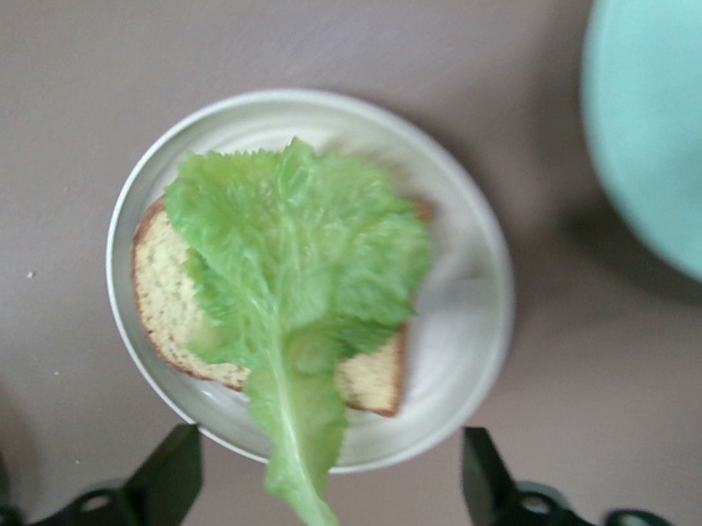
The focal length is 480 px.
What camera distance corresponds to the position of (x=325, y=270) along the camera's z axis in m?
0.205

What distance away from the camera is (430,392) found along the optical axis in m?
0.253

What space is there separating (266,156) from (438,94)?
0.081 m

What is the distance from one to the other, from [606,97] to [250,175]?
0.145 metres

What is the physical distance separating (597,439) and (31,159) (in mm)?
344

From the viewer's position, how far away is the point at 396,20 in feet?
0.680

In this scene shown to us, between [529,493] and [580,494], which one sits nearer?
[529,493]

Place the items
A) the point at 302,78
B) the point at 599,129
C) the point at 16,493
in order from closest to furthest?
the point at 599,129
the point at 302,78
the point at 16,493

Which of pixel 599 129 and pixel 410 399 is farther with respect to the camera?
pixel 410 399

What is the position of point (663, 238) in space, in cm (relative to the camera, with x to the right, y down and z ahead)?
(12.7, -1.0, 18.9)

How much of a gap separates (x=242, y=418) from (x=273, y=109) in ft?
0.562

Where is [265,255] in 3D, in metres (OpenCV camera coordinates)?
(-0.036, -0.003, 0.207)

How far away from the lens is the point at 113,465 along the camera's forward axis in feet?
1.079

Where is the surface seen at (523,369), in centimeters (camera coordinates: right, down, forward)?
(9.1, 5.7, 25.0)

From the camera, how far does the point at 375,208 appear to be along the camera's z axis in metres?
0.205

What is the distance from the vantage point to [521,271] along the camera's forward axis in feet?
0.762

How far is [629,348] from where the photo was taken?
235mm

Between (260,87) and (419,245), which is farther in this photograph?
(260,87)

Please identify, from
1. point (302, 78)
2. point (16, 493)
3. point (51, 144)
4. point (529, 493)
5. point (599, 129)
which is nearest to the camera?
point (529, 493)

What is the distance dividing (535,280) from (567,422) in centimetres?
8.7

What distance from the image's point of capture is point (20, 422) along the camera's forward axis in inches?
13.02

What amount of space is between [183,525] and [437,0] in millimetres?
359

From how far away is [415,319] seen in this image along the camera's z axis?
0.806ft
